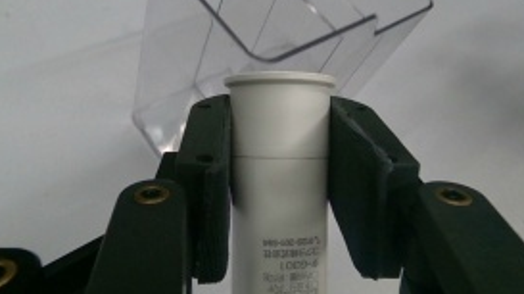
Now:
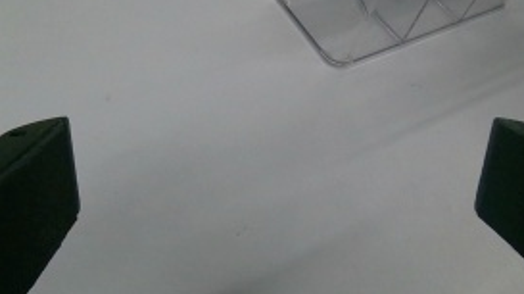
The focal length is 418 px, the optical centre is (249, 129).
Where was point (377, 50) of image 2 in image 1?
hidden
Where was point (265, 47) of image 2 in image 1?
[120, 182]
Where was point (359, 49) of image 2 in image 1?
hidden
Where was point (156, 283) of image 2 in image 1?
out of view
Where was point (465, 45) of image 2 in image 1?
hidden
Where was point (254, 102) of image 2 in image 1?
hidden
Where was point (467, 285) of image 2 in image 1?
out of view
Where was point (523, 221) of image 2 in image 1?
on the gripper
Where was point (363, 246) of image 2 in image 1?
out of view
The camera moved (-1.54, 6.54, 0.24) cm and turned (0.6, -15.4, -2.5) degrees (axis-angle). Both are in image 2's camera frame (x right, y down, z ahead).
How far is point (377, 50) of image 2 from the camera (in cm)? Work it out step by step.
Same point in image 1: hidden, so can't triangulate
Depth by eye ~ 20.8 cm
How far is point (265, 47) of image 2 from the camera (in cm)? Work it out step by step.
Same point in image 1: (120, 182)
Lens distortion: small
Corrected for the turn = (120, 182) rotated by (-0.6, 15.4, 2.5) degrees = (234, 181)
Disparity in y = 181 - 47 = 134 px
Pixels from centre = 181 - 129 = 52 px
Depth = (focal length * move down - pixels from centre * move ahead) / disparity = (418 * 6.54 - 52 * 0.24) / 134 = (2733.72 - 12.48) / 134 = 2721.24 / 134 = 20.3 cm
